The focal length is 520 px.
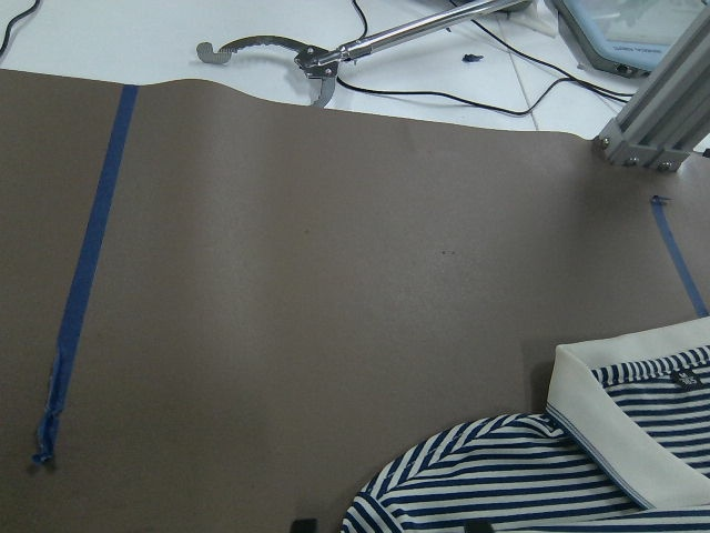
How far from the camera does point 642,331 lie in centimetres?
34.1

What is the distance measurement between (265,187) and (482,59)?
17.44 inches

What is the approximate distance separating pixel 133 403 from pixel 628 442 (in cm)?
25.8

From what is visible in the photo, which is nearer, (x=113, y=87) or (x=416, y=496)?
(x=416, y=496)

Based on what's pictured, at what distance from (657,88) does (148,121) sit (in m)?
0.36

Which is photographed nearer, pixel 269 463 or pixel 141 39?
pixel 269 463

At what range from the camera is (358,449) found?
0.26m

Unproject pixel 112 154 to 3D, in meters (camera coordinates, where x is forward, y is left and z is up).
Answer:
(0.324, 0.153, 0.072)

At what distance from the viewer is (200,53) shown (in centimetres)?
53.3

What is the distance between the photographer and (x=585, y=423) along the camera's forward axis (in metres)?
0.28

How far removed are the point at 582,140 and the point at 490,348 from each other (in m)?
0.23

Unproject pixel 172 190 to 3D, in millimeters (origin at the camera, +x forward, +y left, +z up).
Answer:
(320, 113, 49)

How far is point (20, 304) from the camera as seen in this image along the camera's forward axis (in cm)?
26.2

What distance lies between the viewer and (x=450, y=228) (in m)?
0.35

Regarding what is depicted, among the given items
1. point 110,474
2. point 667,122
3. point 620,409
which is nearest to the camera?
point 110,474

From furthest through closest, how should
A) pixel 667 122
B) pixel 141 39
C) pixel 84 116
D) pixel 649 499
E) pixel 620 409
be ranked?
pixel 141 39, pixel 667 122, pixel 84 116, pixel 620 409, pixel 649 499

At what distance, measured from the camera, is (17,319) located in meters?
0.26

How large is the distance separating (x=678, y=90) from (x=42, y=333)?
0.42 meters

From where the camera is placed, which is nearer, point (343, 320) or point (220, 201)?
point (343, 320)

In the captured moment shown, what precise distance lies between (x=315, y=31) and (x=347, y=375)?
478 mm

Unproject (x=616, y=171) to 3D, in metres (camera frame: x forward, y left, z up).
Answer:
(0.419, -0.212, 0.080)

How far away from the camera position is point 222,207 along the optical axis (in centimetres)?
32.1

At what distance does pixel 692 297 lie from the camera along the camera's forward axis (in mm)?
366
